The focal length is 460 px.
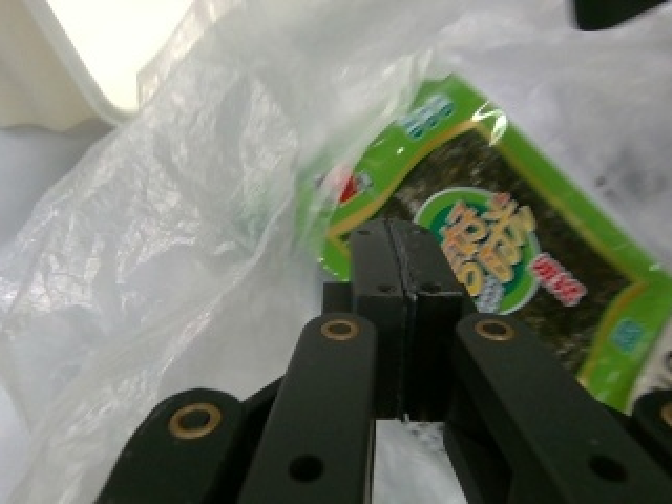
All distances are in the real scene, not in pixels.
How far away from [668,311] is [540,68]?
13.9 cm

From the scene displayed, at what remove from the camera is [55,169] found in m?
0.179

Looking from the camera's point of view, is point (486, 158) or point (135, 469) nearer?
point (135, 469)

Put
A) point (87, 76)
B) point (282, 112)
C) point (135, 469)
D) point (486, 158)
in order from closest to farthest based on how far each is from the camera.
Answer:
point (135, 469)
point (87, 76)
point (486, 158)
point (282, 112)

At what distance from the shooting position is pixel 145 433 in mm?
55

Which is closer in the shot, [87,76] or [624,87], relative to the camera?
[87,76]

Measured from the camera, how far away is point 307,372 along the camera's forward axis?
0.205 ft

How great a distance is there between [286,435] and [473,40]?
240mm

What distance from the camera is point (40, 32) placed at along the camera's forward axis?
0.419 feet

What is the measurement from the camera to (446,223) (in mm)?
170

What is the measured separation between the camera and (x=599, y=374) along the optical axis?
156 mm

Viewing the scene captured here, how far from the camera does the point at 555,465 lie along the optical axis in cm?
4.6

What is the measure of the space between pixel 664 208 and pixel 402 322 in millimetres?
204

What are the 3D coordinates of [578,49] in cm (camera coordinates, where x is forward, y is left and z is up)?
(24.6, -13.3, 11.1)

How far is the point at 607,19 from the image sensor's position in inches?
5.29

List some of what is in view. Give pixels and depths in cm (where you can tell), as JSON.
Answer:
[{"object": "bag", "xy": [158, 240]}, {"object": "packet", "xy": [509, 261], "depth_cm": 17.0}]

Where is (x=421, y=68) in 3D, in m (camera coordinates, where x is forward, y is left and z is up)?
(0.220, -0.041, 0.089)
